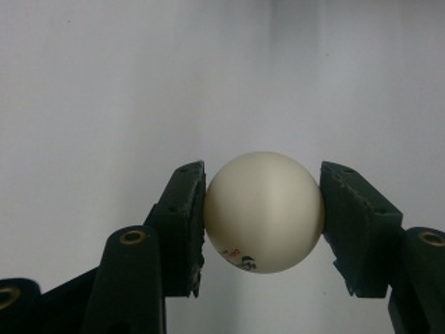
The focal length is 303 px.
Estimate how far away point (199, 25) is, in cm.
28.6
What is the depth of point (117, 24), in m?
0.304
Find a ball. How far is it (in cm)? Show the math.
Position in the image: (264, 212)
Edges: (264, 152), (264, 273)
Span in the image = 273 - 152 = 121 px
True span ≈ 3.4 cm
Depth = focal length × true span / span in the image = 303 × 3.4 / 121 = 8.5 cm
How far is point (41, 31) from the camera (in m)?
0.320
